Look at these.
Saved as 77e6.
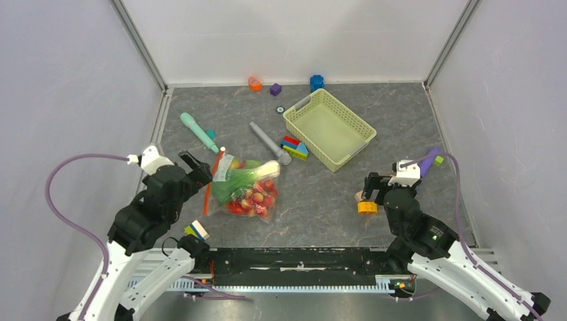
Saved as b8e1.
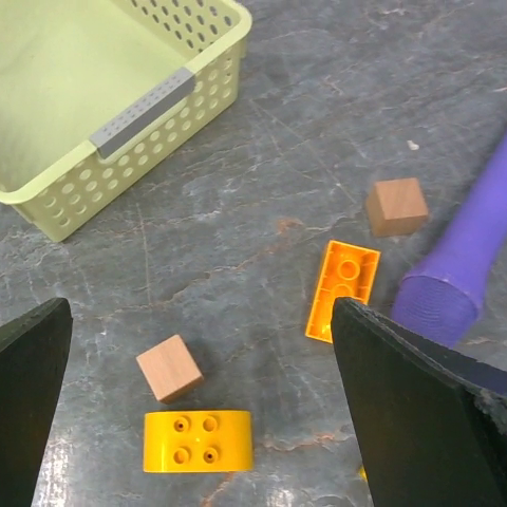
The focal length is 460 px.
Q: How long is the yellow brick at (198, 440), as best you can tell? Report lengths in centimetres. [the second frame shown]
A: ~6.2cm
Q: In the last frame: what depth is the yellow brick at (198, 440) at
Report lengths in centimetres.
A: ~25.1cm
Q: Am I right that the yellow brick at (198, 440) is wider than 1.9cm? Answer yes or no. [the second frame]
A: yes
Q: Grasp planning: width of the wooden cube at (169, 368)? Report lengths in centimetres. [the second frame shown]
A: ~3.1cm
